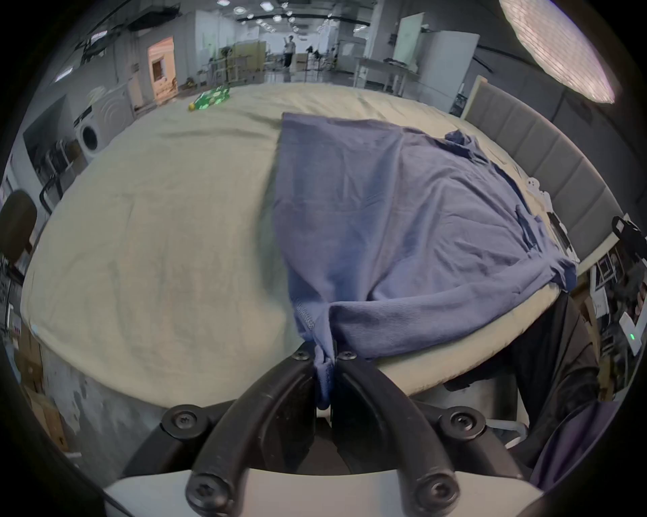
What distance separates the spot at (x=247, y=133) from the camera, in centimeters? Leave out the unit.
28.1
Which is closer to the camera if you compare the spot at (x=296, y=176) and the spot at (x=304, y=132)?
spot at (x=296, y=176)
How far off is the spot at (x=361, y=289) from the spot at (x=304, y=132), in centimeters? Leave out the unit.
28.8
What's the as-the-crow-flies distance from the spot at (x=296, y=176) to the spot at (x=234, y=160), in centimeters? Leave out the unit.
10.5
